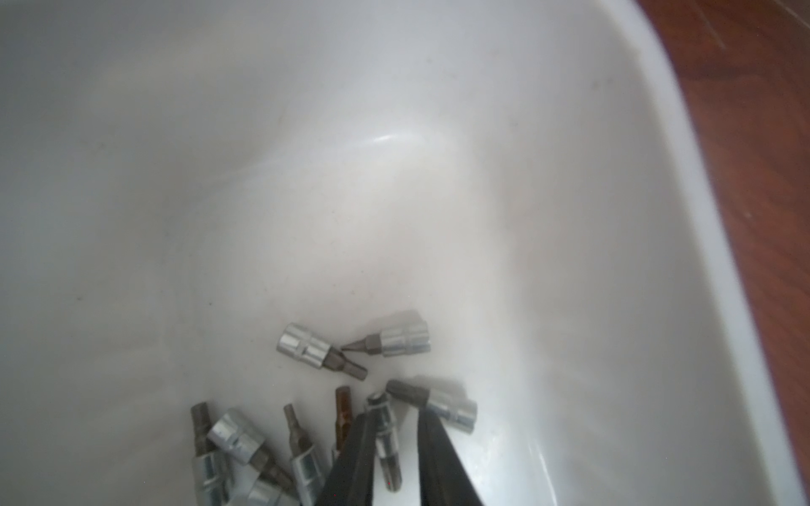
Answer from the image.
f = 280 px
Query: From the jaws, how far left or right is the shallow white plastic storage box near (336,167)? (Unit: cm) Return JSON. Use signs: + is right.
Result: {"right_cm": -2.6}
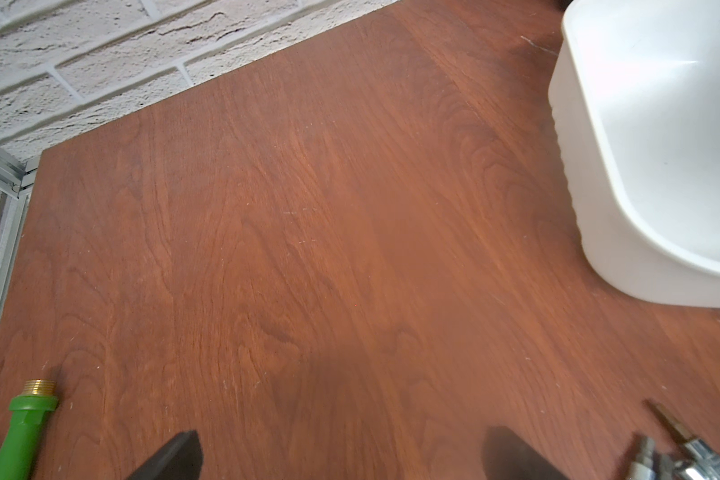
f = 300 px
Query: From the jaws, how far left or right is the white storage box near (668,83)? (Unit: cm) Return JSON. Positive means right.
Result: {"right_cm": 28.6}
